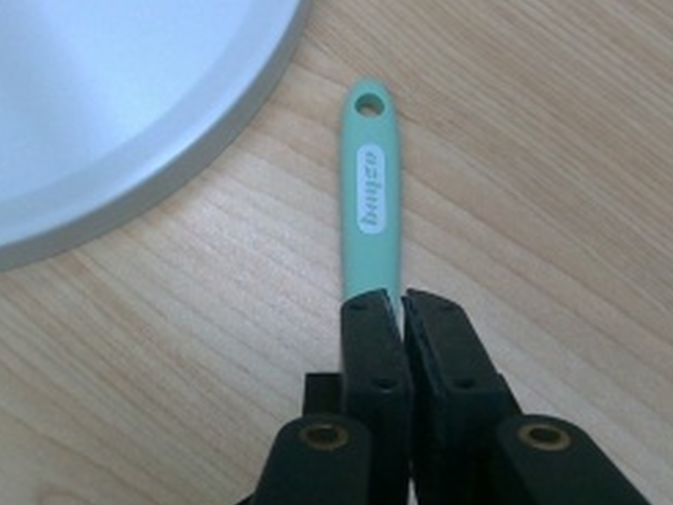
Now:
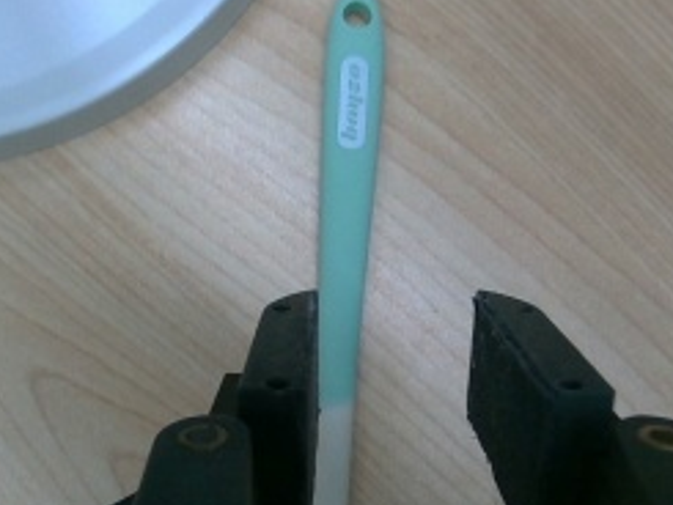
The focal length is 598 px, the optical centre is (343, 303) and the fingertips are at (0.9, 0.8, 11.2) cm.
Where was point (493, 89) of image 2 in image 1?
[512, 168]
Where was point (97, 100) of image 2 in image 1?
[113, 201]
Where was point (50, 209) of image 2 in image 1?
[64, 314]
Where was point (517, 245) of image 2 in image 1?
[557, 323]
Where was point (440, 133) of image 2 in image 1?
[463, 213]
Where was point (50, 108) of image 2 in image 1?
[66, 211]
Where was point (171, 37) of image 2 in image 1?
[187, 136]
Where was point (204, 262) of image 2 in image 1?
[223, 360]
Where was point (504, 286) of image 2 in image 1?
[545, 365]
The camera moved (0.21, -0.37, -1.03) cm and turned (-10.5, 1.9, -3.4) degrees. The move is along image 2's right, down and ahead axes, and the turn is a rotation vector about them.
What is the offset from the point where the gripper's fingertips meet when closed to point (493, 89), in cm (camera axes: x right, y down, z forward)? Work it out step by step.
Same point in image 1: (512, 168)
Lens distortion: small
Corrected for the turn = (512, 168) rotated by (10.5, -1.9, 3.4) degrees = (511, 59)
Shift in y = 59 - 89 = -30 px
Pixels from centre = 59 - 303 = -244 px
Depth = (focal length × move down - pixels from centre × move ahead) / shift = (598 × (-0.37) - (-244) × (-1.03)) / (-30) = (-221.26 - 251.32) / (-30) = -472.58 / (-30) = 15.8 cm
Right of the camera = (x - centre x) × depth / focal length = (493 - 343) × 15.8 / 598 = 4.0 cm
Down from the camera = (y - centre y) × depth / focal length = (89 - 303) × 15.8 / 598 = -5.7 cm
Offset = (right, down, depth) - fingertips = (4.0, -5.7, 15.8) - (0.9, 0.8, 11.2) = (3.1, -6.5, 4.6) cm
Between the fingers? no
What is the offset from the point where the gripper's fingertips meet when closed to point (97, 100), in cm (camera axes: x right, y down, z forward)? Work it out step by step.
Same point in image 1: (113, 201)
Lens distortion: small
Corrected for the turn = (113, 201) rotated by (10.5, -1.9, 3.4) degrees = (87, 66)
Shift in y = 66 - 100 = -34 px
Pixels from centre = 66 - 303 = -237 px
Depth = (focal length × move down - pixels from centre × move ahead) / shift = (598 × (-0.37) - (-237) × (-1.03)) / (-34) = (-221.26 - 244.11) / (-34) = -465.37 / (-34) = 13.7 cm
Right of the camera = (x - centre x) × depth / focal length = (97 - 343) × 13.7 / 598 = -5.6 cm
Down from the camera = (y - centre y) × depth / focal length = (100 - 303) × 13.7 / 598 = -4.7 cm
Offset = (right, down, depth) - fingertips = (-5.6, -4.7, 13.7) - (0.9, 0.8, 11.2) = (-6.5, -5.5, 2.5) cm
Between the fingers? no
